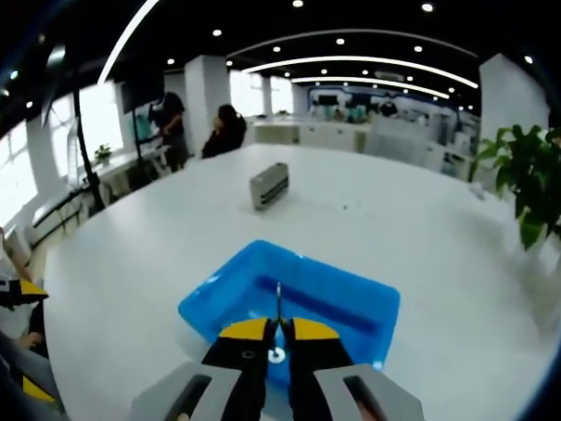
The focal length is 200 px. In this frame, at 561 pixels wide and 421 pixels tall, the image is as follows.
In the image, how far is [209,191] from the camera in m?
0.511

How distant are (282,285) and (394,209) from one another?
1.031 feet

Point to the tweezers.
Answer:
(279, 306)

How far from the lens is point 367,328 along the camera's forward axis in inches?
6.48

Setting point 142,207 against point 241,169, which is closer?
point 142,207

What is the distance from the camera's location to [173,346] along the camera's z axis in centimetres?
15.0

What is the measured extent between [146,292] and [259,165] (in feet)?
1.878

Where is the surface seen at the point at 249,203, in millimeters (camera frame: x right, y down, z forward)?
(-68, -16, 432)

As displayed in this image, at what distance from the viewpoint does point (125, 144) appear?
3.085 m

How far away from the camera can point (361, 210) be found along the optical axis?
15.26 inches

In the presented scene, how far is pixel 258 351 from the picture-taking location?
0.064 metres

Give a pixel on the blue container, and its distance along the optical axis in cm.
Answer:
[222,287], 18.6 cm

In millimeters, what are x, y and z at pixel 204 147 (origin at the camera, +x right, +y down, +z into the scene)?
(-819, -687, 1947)

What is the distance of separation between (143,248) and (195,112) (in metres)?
4.076

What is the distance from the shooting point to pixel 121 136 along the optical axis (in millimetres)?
2956

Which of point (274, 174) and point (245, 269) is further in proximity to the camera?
point (274, 174)

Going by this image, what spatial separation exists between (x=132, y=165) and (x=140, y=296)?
193.1cm

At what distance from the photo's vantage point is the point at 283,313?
19.2 cm

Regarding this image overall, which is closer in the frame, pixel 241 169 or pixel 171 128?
pixel 241 169
